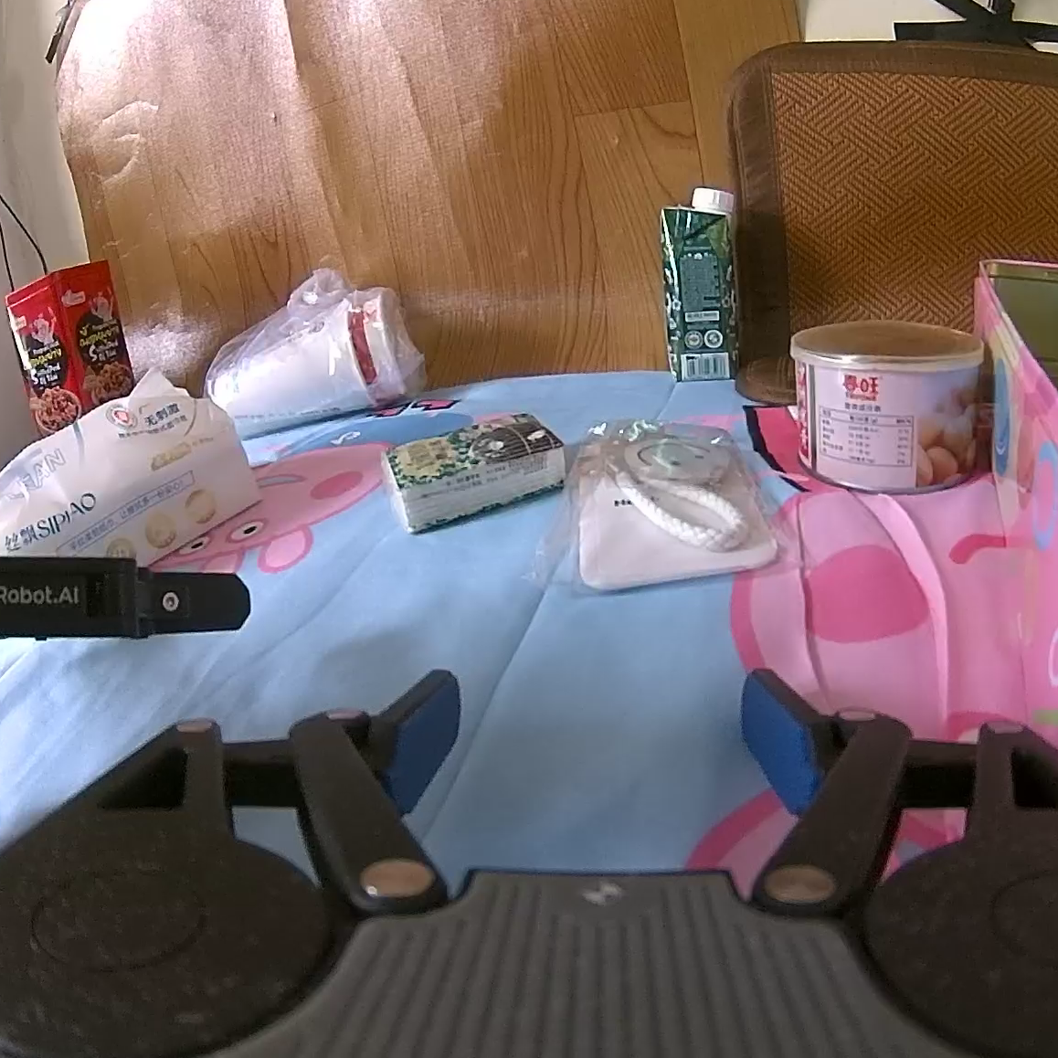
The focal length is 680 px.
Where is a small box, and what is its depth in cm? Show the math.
Position in the image: (501, 460)
Edges: (391, 494), (561, 442)
Apparent span = sqrt((561 - 391)^2 + (494 - 442)^2) = 178 px
True span: about 7.6 cm
Distance = focal length * true span / apparent span = 680 * 7.6 / 178 = 29.0 cm
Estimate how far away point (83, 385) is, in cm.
47.5
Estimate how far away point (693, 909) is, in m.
0.052
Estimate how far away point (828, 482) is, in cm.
27.2
